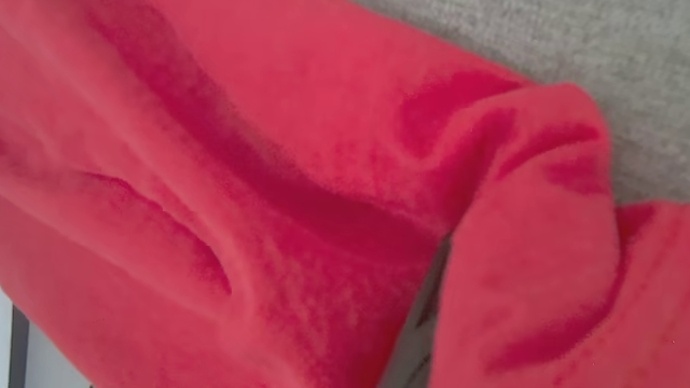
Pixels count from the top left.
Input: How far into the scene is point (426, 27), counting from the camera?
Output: ~0.086 metres
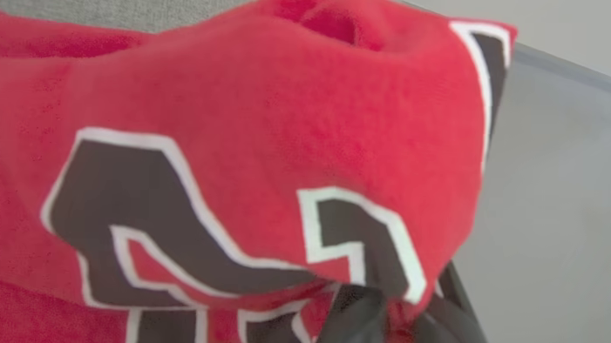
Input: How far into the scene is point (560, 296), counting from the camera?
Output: ~0.615 metres
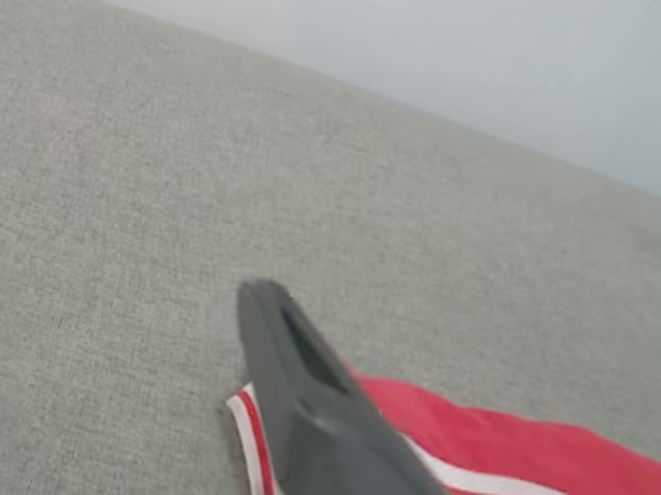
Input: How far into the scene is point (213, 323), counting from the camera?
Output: ~0.260 metres
